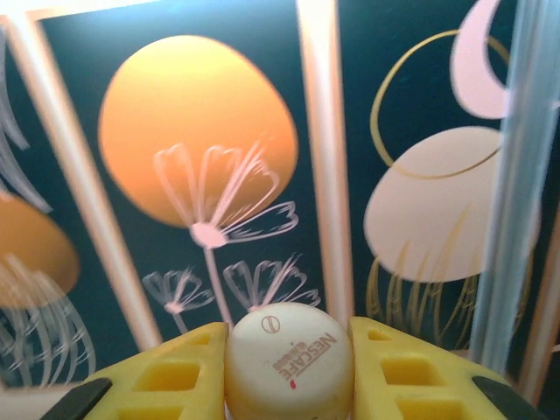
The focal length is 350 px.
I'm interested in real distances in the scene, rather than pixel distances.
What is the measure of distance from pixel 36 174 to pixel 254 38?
36.2 centimetres

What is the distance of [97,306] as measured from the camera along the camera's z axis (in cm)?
59.5

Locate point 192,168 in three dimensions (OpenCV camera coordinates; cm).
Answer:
(-12.1, -6.3, 48.4)

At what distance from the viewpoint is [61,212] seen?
0.516 m

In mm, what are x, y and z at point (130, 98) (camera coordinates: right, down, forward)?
(-192, -148, 442)

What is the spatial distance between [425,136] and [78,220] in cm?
51.8

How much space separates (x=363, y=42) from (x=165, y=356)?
0.431 meters

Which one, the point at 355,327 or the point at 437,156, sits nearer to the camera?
the point at 355,327

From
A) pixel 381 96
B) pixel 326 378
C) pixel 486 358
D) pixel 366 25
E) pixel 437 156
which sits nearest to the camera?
pixel 326 378

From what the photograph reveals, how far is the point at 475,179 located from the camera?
19.12 inches

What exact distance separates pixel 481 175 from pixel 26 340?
820mm

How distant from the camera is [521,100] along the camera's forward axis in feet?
1.383

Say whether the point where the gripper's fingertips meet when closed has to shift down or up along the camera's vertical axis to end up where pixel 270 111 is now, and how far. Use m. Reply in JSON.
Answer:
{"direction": "up", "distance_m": 0.167}

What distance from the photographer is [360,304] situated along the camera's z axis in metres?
0.588

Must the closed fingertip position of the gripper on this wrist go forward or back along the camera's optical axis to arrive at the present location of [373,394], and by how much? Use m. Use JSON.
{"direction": "back", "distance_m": 0.025}

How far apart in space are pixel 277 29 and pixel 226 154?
16.8cm

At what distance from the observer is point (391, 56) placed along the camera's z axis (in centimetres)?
41.7

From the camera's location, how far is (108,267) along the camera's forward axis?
0.559 m

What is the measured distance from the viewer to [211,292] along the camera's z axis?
0.580 meters

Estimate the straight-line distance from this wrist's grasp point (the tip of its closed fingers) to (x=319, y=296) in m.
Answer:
0.502

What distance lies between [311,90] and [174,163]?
209 millimetres

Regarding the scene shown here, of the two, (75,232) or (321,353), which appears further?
(75,232)

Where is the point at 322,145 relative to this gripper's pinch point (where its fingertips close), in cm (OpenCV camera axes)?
(5.6, -12.6, 37.4)

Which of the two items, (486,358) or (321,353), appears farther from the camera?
(486,358)

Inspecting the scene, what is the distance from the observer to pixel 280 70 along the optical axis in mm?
426

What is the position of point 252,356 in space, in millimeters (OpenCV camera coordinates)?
(-6, 34, 82)

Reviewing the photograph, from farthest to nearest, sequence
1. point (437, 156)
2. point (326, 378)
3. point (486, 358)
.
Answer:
point (486, 358), point (437, 156), point (326, 378)
